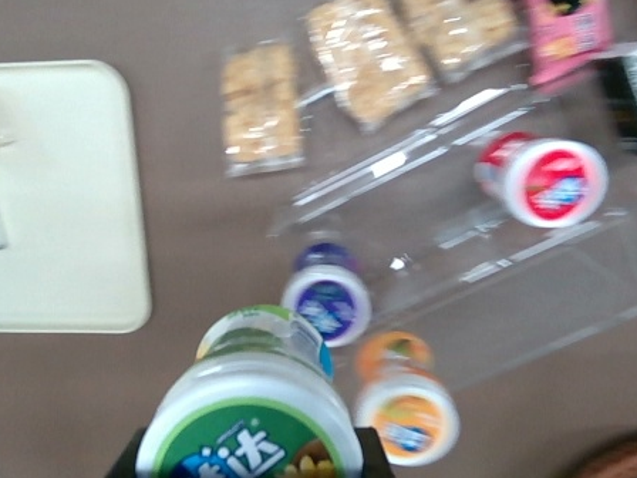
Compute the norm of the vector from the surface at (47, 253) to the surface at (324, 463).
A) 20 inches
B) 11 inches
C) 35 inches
A
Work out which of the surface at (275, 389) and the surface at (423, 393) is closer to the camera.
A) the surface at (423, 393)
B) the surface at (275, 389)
B
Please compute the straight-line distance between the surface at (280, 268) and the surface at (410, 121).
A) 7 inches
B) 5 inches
A
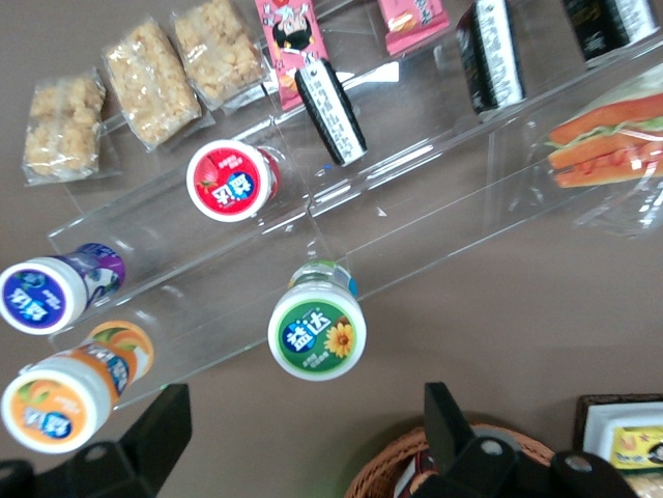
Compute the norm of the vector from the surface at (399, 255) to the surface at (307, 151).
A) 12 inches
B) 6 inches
B
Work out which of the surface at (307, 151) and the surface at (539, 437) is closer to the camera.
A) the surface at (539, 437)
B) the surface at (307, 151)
B
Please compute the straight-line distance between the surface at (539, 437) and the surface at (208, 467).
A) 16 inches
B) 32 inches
A
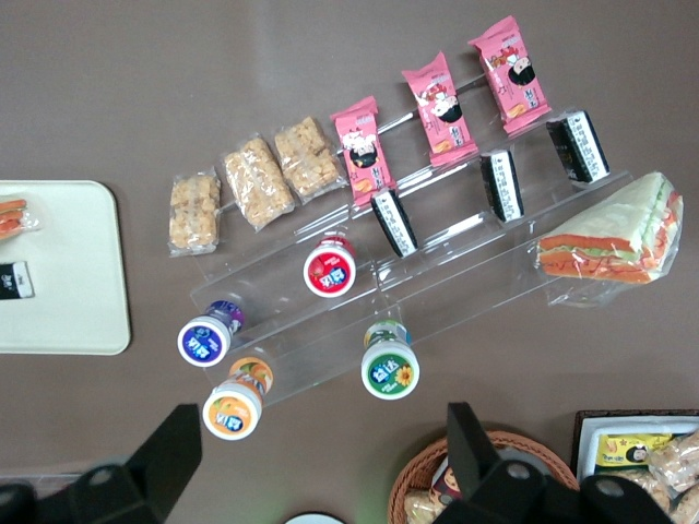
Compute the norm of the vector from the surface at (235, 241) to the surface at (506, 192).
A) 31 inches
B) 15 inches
B
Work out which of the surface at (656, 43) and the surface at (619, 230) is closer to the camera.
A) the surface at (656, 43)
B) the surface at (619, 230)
B
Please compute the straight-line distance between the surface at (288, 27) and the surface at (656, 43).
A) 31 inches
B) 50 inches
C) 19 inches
C
